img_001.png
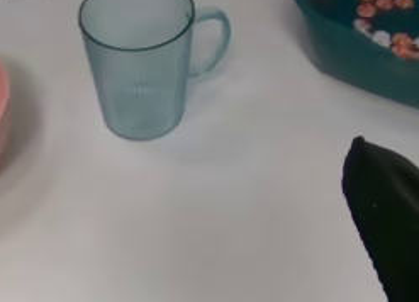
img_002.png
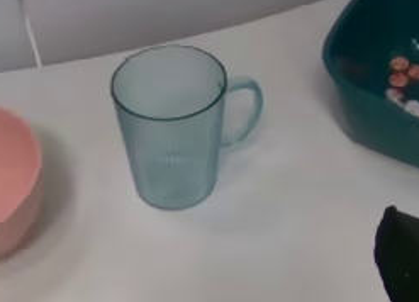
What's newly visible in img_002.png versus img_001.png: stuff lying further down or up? up
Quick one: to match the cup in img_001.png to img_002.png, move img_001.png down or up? down
